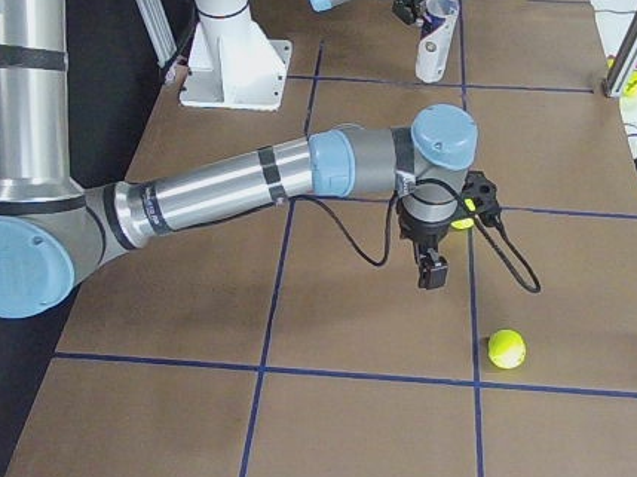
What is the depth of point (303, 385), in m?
1.003
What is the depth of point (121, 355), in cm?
103.4
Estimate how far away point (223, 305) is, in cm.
109.6
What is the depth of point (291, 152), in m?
0.739
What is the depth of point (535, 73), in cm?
149.5
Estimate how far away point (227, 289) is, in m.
1.117
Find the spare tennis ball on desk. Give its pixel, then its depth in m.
(636, 82), 1.549 m
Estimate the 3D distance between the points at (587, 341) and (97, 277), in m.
0.987
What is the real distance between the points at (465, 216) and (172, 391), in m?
0.637
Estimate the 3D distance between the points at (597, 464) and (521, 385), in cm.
17.1
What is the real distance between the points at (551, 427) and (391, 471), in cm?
29.2
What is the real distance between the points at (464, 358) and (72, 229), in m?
0.708
